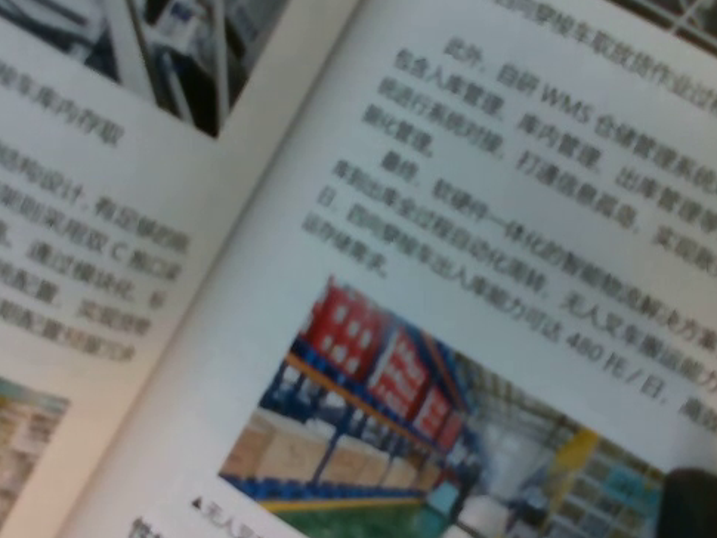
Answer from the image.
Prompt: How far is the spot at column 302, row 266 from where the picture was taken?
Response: around 5.4 in

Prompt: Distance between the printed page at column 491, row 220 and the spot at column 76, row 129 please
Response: around 2.3 in

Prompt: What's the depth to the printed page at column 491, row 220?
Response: around 5.2 in

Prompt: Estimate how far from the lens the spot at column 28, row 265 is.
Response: around 4.9 in

